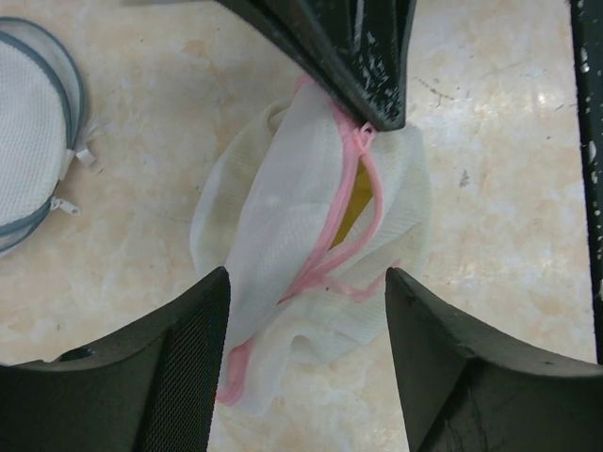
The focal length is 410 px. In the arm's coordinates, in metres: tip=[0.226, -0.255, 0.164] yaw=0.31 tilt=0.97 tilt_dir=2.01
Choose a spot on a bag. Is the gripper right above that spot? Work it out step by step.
Bag: pixel (314, 212)
Going straight down, the gripper lands at: (310, 278)
Gap right in the image: about 0.003 m
Gap up in the image: about 0.024 m
Image right, in the arm's axes = (cos(yaw), sin(yaw)) = (cos(0.31), sin(0.31)) = (0.952, 0.305)
Image up, in the arm's axes = (-sin(yaw), cos(yaw)) = (-0.305, 0.952)
Move = gap right * image right + gap up * image up = 0.003 * (0.952, 0.305) + 0.024 * (-0.305, 0.952) = (-0.004, 0.024) m
New position = tip + move = (0.226, -0.255) + (-0.004, 0.024) = (0.222, -0.231) m
Distance to move = sqrt((-0.004)^2 + 0.024^2) = 0.024 m
Lined up (within 0.02 m)? 0.024 >= 0.02, so no
